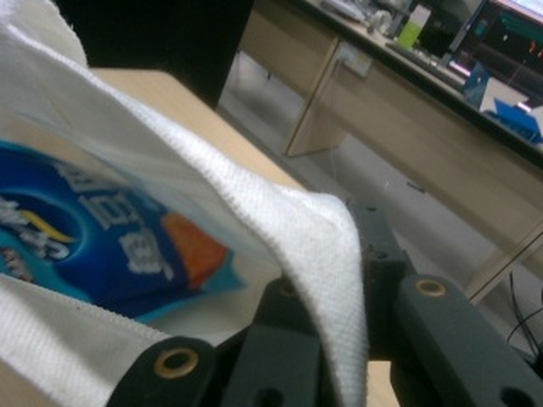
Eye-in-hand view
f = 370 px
The estimated depth of the spot at pixel column 413, row 214 from the camera is 217 centimeters.
As far as I can tell, the spot at pixel column 513, row 316 is 169 centimeters from the camera.
In camera coordinates, the spot at pixel column 347, row 19 has a depth of 173 centimeters.
